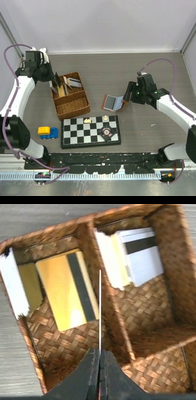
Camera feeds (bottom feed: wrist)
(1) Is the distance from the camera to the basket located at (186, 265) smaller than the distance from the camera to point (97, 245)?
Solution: No
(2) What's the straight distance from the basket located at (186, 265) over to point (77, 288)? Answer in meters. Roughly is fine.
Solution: About 0.13 m
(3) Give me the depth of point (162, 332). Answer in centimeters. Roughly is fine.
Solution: About 34 cm
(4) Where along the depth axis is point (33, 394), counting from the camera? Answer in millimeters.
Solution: About 324 mm
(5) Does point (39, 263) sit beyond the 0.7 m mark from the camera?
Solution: No
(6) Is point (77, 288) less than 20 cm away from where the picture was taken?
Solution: No
